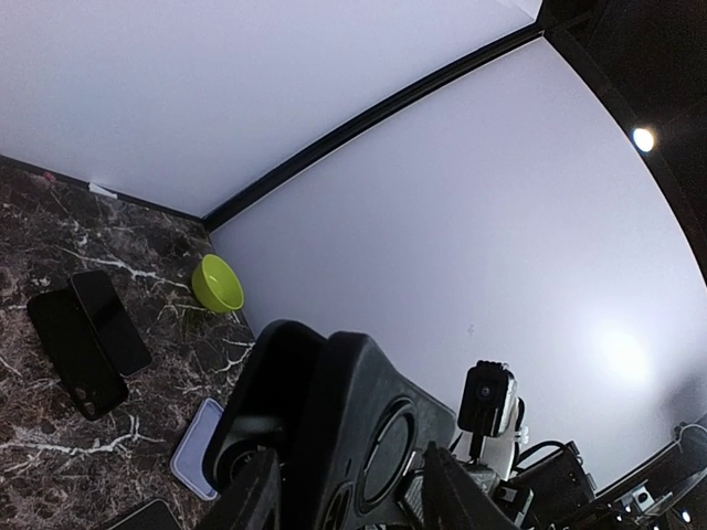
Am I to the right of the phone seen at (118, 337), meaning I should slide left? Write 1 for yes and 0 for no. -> 1
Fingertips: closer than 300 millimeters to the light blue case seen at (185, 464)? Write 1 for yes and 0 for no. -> 0
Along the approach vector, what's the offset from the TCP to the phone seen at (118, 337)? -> 278 millimeters.
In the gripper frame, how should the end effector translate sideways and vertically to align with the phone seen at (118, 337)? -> 288 millimeters to the left; 162 millimeters down.
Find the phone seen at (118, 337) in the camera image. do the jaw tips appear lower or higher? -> Lower.
